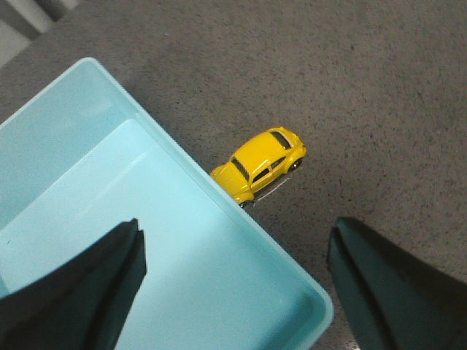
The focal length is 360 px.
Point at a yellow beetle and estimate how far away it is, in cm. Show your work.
Position in the image: (274, 152)
Edge pixels: (245, 144), (272, 180)
Apparent size = sqrt((272 - 245)^2 + (180 - 144)^2) = 45 px
Actual size: about 4.5 cm
Depth = focal length * actual size / apparent size = 360 * 4.5 / 45 = 36.0 cm
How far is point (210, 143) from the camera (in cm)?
40.0
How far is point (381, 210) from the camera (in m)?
0.333
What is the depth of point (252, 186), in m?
0.341
